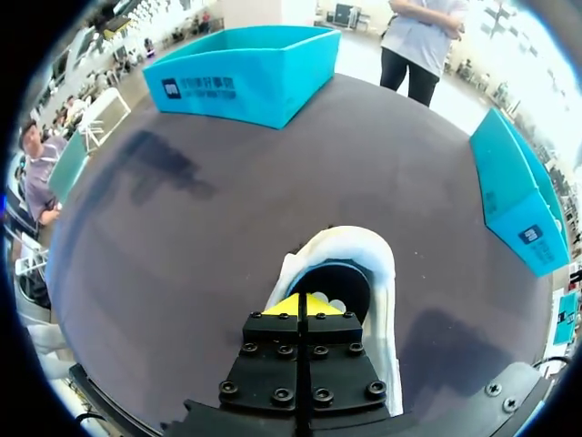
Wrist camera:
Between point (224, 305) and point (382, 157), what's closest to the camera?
point (224, 305)
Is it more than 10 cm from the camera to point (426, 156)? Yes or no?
yes
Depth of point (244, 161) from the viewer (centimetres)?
25.3 cm
